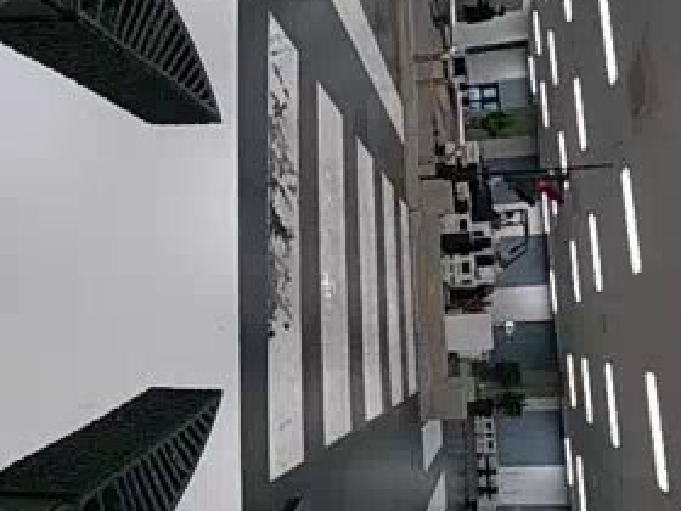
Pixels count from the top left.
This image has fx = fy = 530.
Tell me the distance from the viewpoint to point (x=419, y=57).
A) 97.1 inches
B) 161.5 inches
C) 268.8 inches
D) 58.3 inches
C) 268.8 inches

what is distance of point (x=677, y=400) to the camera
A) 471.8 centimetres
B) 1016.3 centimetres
A) 471.8 centimetres

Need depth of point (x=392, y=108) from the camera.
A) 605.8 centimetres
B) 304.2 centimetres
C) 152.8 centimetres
A) 605.8 centimetres

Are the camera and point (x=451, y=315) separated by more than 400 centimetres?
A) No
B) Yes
B) Yes

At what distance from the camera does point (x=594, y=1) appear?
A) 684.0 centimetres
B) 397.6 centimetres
A) 684.0 centimetres

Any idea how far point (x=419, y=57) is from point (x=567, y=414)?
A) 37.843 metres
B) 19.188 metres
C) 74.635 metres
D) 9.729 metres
D) 9.729 metres

